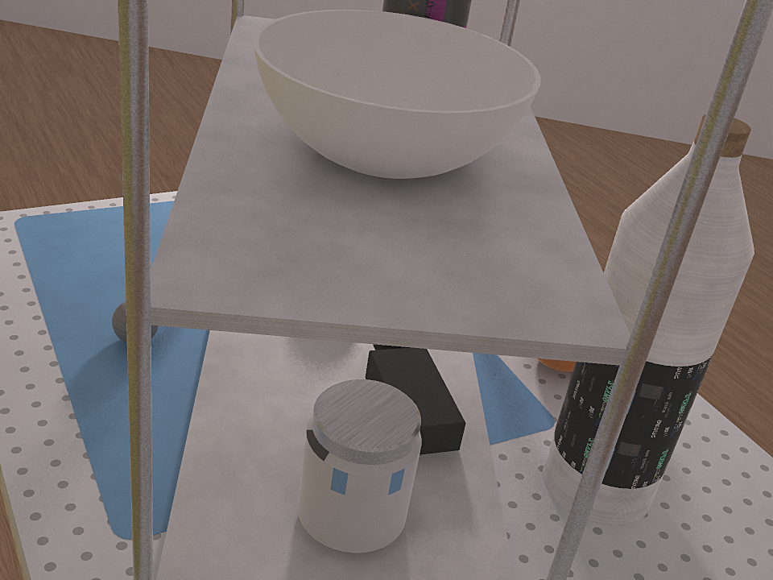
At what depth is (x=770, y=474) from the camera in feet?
2.526

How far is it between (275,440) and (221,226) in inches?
10.43

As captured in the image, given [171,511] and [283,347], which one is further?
[283,347]

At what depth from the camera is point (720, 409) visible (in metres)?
2.225

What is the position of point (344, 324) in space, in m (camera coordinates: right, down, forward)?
(-0.020, 0.016, 0.431)

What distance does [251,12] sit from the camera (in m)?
3.649

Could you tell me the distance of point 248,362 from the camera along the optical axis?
2.573ft

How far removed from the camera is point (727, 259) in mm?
571

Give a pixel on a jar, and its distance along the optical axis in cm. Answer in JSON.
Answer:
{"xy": [359, 466], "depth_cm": 58.1}

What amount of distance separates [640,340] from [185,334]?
0.491 m

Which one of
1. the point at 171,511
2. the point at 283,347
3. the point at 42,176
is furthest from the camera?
the point at 42,176

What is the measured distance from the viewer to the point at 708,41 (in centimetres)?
345.6

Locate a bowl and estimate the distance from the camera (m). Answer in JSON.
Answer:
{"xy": [395, 78], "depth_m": 0.645}

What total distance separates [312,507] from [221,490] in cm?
8.2

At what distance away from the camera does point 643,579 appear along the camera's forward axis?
655 mm

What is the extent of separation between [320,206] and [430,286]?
0.311ft

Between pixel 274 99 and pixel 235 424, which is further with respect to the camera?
pixel 235 424

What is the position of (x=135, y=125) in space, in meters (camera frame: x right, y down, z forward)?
(-0.101, -0.066, 0.367)

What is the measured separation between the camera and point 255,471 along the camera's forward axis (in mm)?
678
